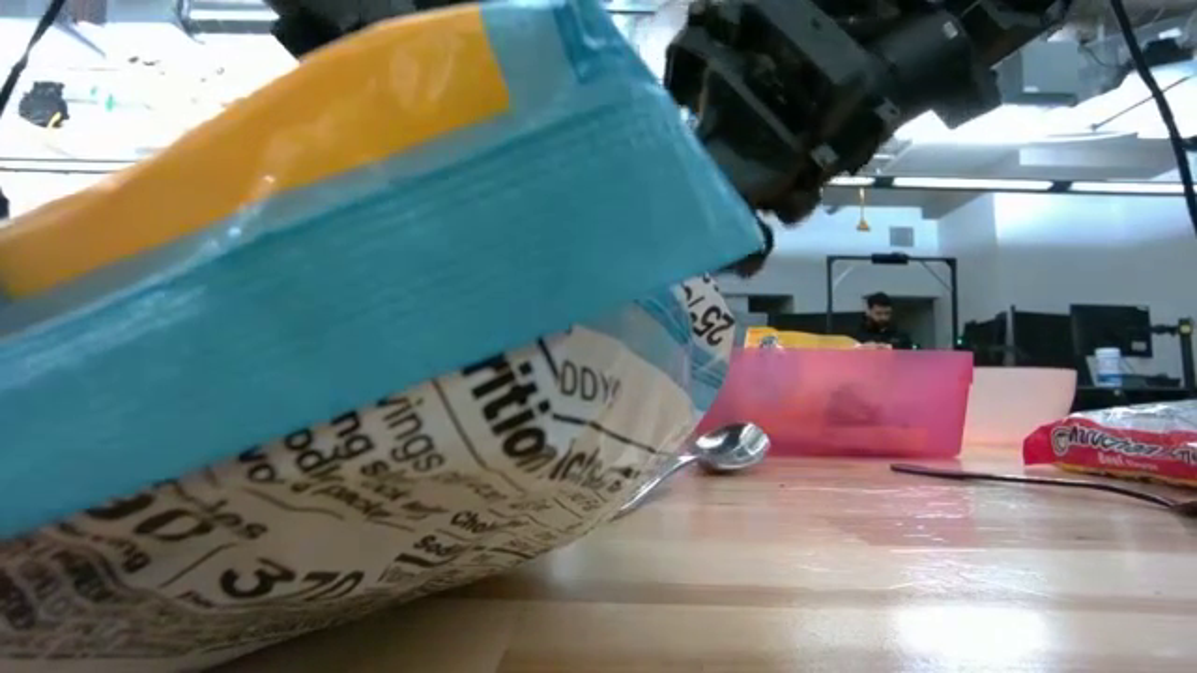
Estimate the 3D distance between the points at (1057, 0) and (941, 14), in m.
0.064
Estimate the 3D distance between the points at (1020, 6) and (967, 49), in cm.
3.9
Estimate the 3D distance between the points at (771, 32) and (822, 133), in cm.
5.2
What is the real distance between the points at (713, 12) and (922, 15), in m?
0.107
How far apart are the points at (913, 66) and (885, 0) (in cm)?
6.1
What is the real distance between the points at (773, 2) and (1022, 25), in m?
0.178
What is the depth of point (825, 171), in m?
0.289
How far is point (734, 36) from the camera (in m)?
0.248
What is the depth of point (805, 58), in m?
0.222
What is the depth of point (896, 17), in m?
0.305
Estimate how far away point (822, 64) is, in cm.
21.7
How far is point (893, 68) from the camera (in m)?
0.294
